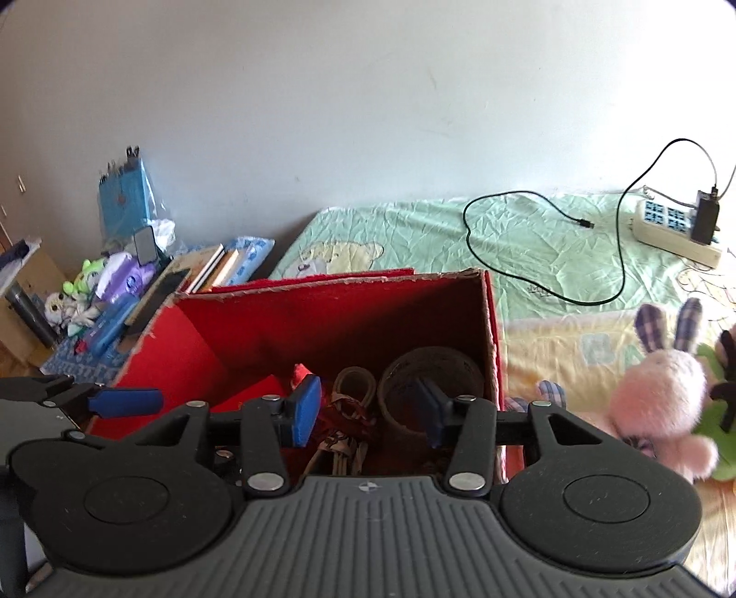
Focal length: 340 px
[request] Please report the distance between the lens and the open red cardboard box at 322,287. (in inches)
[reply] 10.3 in
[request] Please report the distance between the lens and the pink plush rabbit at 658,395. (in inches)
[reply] 5.9 in
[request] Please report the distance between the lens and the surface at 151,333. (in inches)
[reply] 10.7 in
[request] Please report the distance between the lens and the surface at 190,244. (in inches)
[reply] 32.6 in
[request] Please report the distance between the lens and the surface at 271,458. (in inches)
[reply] 2.5 in
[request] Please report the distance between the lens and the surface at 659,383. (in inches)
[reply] 6.0 in
